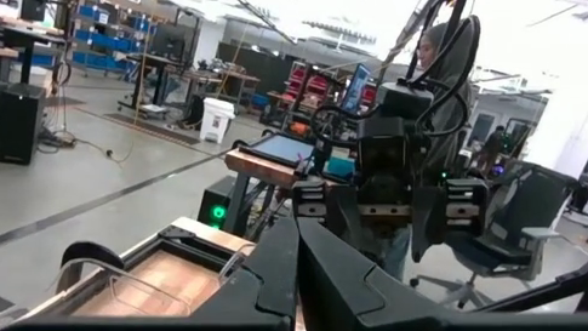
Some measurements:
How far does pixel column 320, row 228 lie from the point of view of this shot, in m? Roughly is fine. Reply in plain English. Close to 0.1 meters.
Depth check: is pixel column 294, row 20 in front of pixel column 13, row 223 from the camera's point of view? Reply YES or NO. NO
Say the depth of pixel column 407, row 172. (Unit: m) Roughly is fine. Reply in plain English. It's roughly 0.4 meters from the lens.
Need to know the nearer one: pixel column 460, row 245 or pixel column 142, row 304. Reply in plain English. pixel column 142, row 304
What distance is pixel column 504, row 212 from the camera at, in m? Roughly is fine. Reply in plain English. Pixel column 504, row 212 sits about 2.8 meters away.
